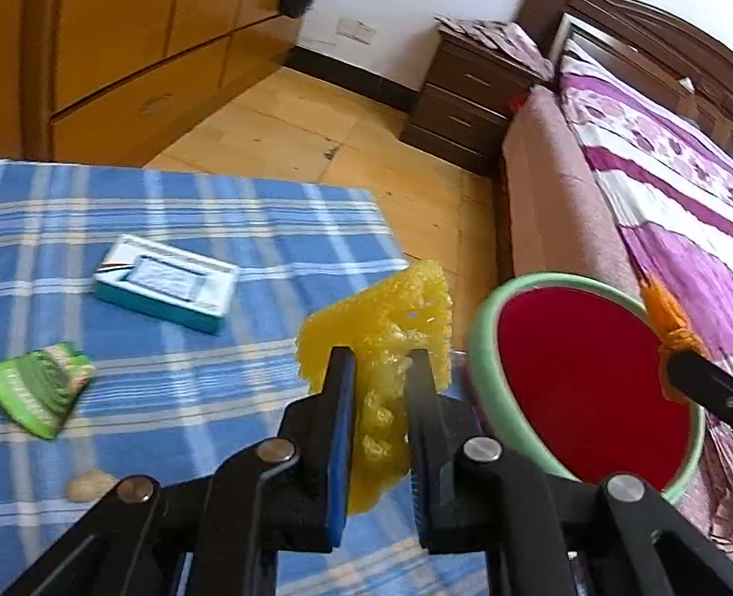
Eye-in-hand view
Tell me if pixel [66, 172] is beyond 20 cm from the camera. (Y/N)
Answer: Y
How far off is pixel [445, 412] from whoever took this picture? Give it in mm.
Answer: Estimated at 90 mm.
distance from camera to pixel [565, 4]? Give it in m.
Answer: About 1.599 m from the camera.
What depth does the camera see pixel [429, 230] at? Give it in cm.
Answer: Close to 149.4 cm.
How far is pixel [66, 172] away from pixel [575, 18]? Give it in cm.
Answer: 207.1 cm
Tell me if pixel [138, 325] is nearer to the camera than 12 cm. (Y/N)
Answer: N
